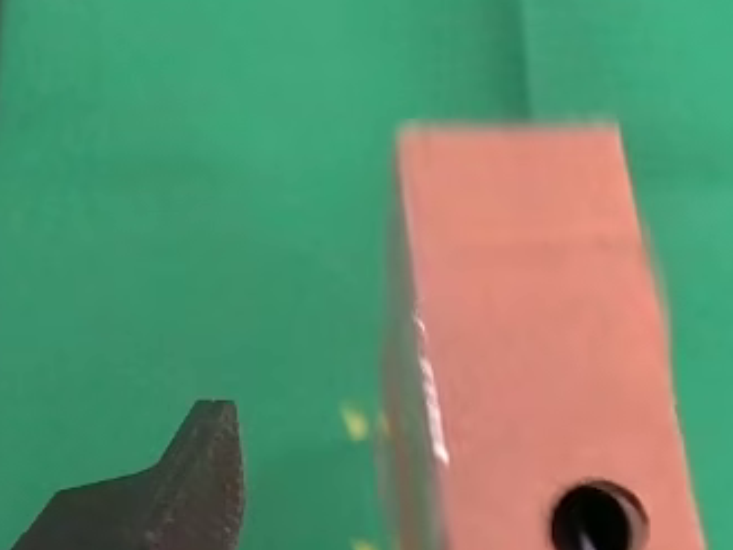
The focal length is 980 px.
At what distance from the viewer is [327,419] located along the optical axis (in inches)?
18.51

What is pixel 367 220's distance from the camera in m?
0.510

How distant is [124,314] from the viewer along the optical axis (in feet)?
1.654

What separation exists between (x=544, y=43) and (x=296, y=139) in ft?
0.479

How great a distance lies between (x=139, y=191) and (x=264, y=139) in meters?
0.070

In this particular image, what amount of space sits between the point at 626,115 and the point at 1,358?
34.3 centimetres

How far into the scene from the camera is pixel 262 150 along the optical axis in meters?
0.534

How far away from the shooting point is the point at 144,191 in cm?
53.3

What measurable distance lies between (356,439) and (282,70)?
211 mm

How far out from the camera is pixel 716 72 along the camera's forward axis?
0.527m

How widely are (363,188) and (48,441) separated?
0.198m

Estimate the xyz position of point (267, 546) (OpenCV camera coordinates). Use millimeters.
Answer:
(-45, 125, 446)

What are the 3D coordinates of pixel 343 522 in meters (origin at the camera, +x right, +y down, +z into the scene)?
(-0.011, 0.115, 0.448)

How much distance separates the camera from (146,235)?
522mm

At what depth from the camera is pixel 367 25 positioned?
55.9 centimetres

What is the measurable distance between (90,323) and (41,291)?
32mm

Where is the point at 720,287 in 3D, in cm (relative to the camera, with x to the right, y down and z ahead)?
(17.9, 0.5, 47.6)

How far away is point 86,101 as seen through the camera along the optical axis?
56.0 centimetres
